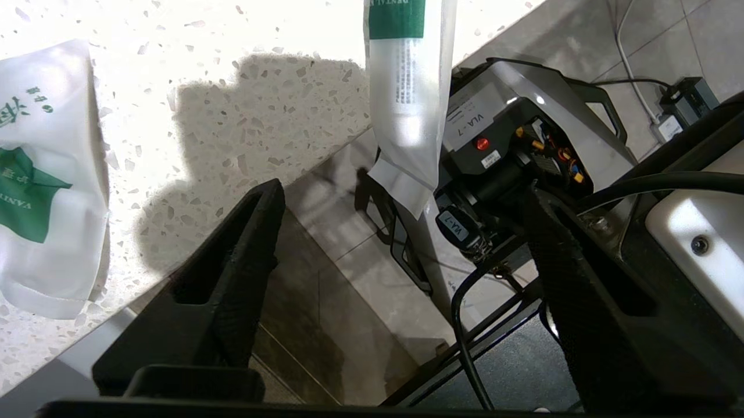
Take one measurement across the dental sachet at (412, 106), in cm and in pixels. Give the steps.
Physical size ≈ 2.7 cm
Edges: (369, 103), (446, 109)
Apparent size = √((446 - 369)² + (109 - 103)²) = 77 px
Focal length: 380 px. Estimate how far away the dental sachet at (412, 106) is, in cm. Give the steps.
Depth = focal length · physical size / apparent size = 380 · 2.7 / 77 = 13.3 cm
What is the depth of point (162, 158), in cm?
13.6
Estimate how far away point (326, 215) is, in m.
1.15
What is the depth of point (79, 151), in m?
0.12
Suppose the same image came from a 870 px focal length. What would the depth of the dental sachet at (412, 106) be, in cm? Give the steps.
Depth = focal length · physical size / apparent size = 870 · 2.7 / 77 = 30.5 cm
